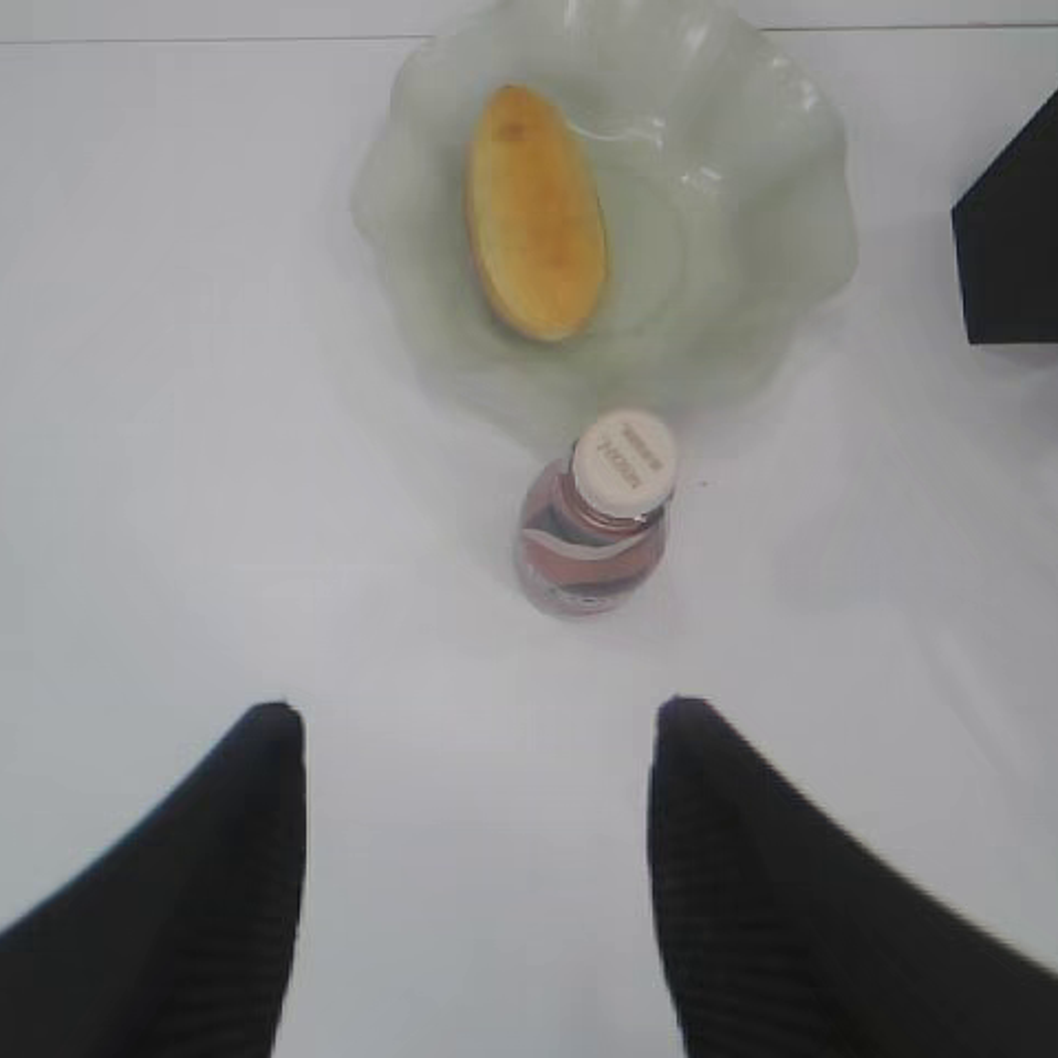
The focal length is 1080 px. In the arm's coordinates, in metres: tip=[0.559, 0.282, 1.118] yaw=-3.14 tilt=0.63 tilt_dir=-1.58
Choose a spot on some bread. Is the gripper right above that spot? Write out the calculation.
Bread: pixel (532, 197)
Going straight down, the gripper lands at: (454, 782)
Gap right in the image: about 0.030 m
Gap up in the image: about 0.242 m
Image right, in the arm's axes = (cos(yaw), sin(yaw)) = (cos(-3.14), sin(-3.14)) = (-1.000, -0.002)
Image up, in the arm's axes = (-sin(yaw), cos(yaw)) = (0.002, -1.000)
Move = gap right * image right + gap up * image up = 0.030 * (-1.000, -0.002) + 0.242 * (0.002, -1.000) = (-0.030, -0.242) m
Target = tip + move = (0.559, 0.282) + (-0.030, -0.242) = (0.529, 0.040) m
Distance to move = sqrt((-0.030)^2 + (-0.242)^2) = 0.244 m
Lined up (within 0.02 m)? 0.244 >= 0.02, so no
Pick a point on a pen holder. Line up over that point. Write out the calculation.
Pen holder: pixel (1056, 225)
Going straight down, the gripper lands at: (454, 782)
Gap right in the image: about 0.238 m
Gap up in the image: about 0.220 m
Image right, in the arm's axes = (cos(yaw), sin(yaw)) = (cos(-3.14), sin(-3.14)) = (-1.000, -0.002)
Image up, in the arm's axes = (-sin(yaw), cos(yaw)) = (0.002, -1.000)
Move = gap right * image right + gap up * image up = 0.238 * (-1.000, -0.002) + 0.220 * (0.002, -1.000) = (-0.238, -0.220) m
Target = tip + move = (0.559, 0.282) + (-0.238, -0.220) = (0.321, 0.062) m
Distance to move = sqrt((-0.238)^2 + (-0.220)^2) = 0.324 m
Lined up already (within 0.02 m)? 0.324 >= 0.02, so no
